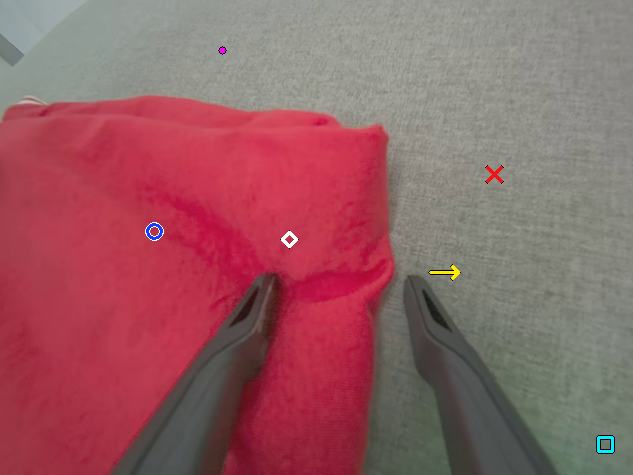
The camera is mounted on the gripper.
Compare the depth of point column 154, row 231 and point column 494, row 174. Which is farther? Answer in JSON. {"result": "point column 154, row 231"}
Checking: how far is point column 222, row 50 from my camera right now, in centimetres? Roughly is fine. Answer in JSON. {"result_cm": 18}
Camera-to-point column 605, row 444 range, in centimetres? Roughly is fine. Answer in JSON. {"result_cm": 6}
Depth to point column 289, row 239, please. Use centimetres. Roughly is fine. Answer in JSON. {"result_cm": 10}
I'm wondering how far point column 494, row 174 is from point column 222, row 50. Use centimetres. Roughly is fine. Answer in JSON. {"result_cm": 15}
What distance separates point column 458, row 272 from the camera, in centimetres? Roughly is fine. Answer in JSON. {"result_cm": 9}
